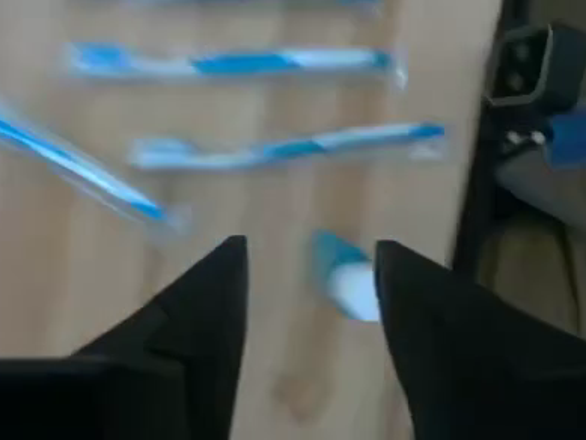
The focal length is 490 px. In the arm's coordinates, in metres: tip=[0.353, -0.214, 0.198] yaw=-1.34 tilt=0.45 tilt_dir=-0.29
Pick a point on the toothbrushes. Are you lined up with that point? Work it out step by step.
Toothbrushes: pixel (232, 61)
Going straight down, the gripper lands at: (208, 215)
Error right in the picture ≈ 0.009 m
Error up in the picture ≈ 0.092 m
Picture right, in the arm's axes = (cos(yaw), sin(yaw)) = (cos(-1.34), sin(-1.34)) = (0.229, -0.973)
Picture up, in the arm's axes = (-sin(yaw), cos(yaw)) = (0.973, 0.229)
Move = error right × picture right + error up × picture up = 0.009 × (0.229, -0.973) + 0.092 × (0.973, 0.229) = (0.092, 0.012) m
Goal = tip + move = (0.353, -0.214) + (0.092, 0.012) = (0.445, -0.202) m
Length of the move = √(0.092² + 0.012²) = 0.093 m
Lined up (within 0.02 m)? 0.093 ≥ 0.02, so no
